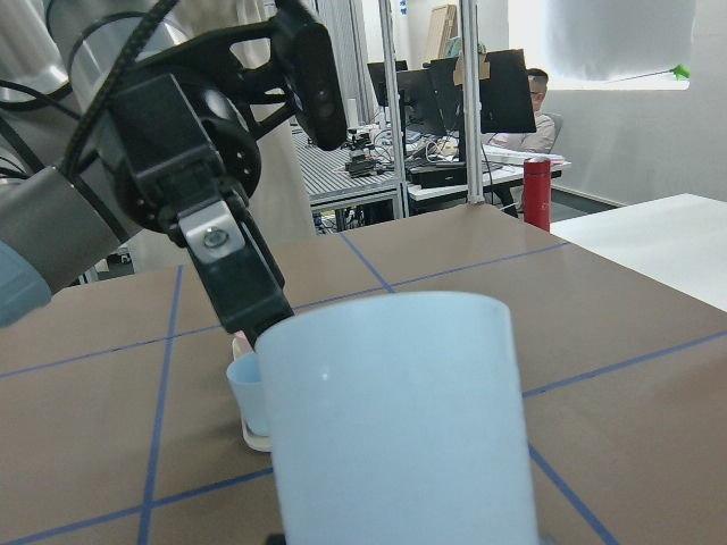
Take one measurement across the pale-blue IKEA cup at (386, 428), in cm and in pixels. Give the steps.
True span ≈ 6.6 cm
Edge pixels: (271, 442), (523, 412)
Apparent span = √((523 − 271)² + (442 − 412)²) = 254 px
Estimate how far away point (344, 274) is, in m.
1.084
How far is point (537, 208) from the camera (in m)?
1.302
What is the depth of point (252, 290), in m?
0.232
